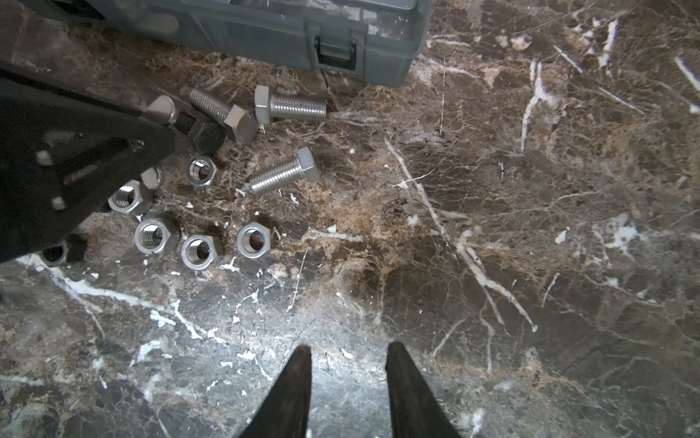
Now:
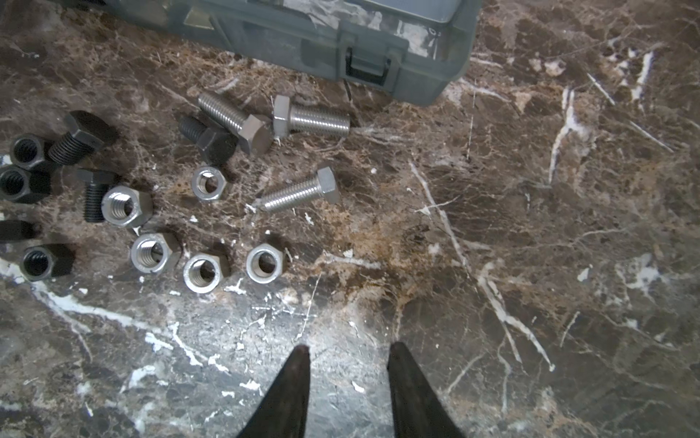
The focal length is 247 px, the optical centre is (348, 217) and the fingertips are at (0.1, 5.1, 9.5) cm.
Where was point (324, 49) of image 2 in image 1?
[296, 40]
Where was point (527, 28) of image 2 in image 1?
[491, 7]
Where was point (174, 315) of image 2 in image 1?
[175, 293]
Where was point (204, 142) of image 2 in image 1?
[194, 133]
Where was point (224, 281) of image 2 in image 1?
[218, 260]
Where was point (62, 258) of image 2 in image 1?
[75, 245]
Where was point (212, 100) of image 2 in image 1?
[201, 95]
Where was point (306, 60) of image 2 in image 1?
[283, 53]
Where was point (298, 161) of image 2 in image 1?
[281, 147]
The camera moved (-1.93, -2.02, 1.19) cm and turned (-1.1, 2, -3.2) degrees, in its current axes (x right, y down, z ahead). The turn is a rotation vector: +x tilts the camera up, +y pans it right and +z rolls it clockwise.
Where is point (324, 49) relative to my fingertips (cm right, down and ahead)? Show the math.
Same point in image 1: (296, 40)
Lens distortion: small
Without the rotation = (296, 40) rotated by (1.1, -2, 3.2) degrees = (296, 28)
Shift in x = 296 - 324 = -28 px
Pixels from centre = 296 - 348 = -52 px
Depth = (focal length · move right - pixels from centre · move ahead) / shift = (247 · (-1.93) - (-52) · 1.19) / (-28) = (-476.71 - (-61.88)) / (-28) = -414.83 / (-28) = 14.8 cm
Right of the camera ≈ -1.4 cm
Down from the camera ≈ -9.4 cm
Offset = (right, down, depth) - fingertips = (-1.4, -9.4, 14.8) - (0.1, 5.1, 9.5) = (-1.5, -14.5, 5.3) cm
Between the fingers? no
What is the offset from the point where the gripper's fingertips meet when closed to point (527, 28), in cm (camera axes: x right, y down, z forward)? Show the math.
Same point in image 1: (491, 7)
Lens distortion: small
Without the rotation = (491, 7) rotated by (1.1, -2, 3.2) degrees = (493, 11)
Shift in x = 493 - 527 = -34 px
Pixels from centre = 493 - 348 = 145 px
Depth = (focal length · move right - pixels from centre · move ahead) / shift = (247 · (-1.93) - 145 · 1.19) / (-34) = (-476.71 - 172.55) / (-34) = -649.26 / (-34) = 19.1 cm
Right of the camera ≈ 13.9 cm
Down from the camera ≈ -13.7 cm
Offset = (right, down, depth) - fingertips = (13.9, -13.7, 19.1) - (0.1, 5.1, 9.5) = (13.8, -18.8, 9.6) cm
Between the fingers? no
